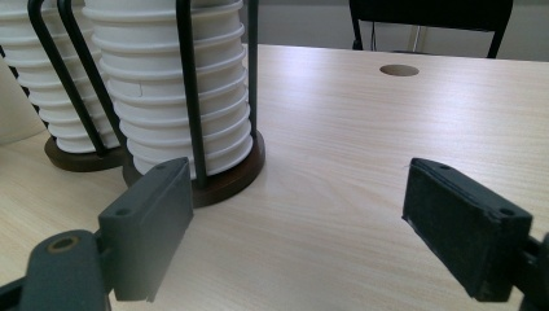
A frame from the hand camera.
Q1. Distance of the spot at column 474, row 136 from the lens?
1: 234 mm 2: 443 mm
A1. 1

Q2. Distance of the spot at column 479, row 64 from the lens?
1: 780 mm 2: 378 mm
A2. 2

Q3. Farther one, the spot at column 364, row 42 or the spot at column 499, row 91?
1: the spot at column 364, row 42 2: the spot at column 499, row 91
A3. 1

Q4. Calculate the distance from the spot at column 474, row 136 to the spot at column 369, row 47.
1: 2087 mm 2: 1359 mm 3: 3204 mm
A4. 2

